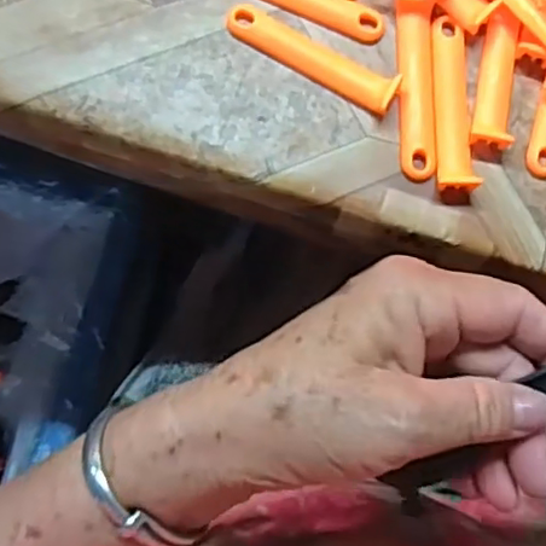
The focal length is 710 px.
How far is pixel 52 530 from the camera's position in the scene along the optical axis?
245 mm

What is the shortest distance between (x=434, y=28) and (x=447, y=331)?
133 millimetres

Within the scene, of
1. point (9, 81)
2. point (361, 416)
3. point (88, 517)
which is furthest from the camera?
point (9, 81)

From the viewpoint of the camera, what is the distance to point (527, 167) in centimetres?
28.5

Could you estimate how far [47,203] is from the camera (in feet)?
1.920

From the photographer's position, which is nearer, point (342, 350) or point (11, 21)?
point (342, 350)

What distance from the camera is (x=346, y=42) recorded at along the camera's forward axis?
0.294 m

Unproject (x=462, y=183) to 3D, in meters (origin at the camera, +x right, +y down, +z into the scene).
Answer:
(0.076, -0.036, 0.278)

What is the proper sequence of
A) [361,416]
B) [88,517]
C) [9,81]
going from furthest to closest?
[9,81] → [88,517] → [361,416]

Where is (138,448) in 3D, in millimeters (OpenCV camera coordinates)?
(-42, 56, 239)

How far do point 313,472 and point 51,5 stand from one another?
0.689ft

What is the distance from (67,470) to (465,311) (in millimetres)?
145

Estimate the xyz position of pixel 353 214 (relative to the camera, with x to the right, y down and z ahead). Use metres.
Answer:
(0.033, -0.024, 0.286)

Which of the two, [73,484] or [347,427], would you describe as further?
[73,484]

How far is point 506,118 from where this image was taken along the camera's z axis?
11.27 inches

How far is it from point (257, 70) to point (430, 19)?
7.7cm

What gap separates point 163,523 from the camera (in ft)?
0.807

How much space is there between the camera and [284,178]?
28.6 centimetres

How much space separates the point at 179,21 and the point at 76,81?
0.159 feet

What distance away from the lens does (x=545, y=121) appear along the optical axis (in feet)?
0.939

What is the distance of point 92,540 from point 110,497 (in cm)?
1.5

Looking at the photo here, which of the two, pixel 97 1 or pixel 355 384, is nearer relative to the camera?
pixel 355 384

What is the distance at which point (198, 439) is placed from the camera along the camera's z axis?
0.764 feet
